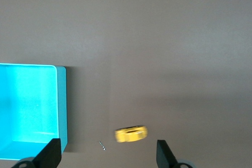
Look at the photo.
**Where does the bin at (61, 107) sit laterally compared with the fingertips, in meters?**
left: 0.185 meters

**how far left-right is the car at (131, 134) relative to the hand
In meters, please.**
right: 0.052 meters

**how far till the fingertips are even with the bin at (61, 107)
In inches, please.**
15.2 inches

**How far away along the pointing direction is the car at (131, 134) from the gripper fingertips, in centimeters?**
40.9 centimeters

